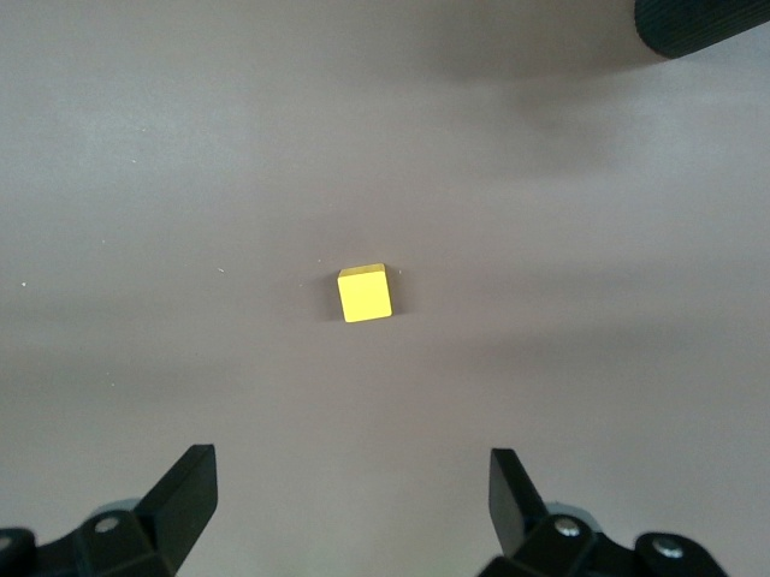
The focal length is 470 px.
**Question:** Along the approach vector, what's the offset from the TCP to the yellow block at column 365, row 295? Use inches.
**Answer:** Around 12.7 inches.

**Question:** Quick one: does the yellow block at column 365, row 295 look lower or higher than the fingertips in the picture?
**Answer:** Higher.

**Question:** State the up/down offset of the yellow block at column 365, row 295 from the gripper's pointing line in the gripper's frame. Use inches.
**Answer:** 0.7 inches up.

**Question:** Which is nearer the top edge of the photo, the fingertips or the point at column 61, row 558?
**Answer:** The fingertips.

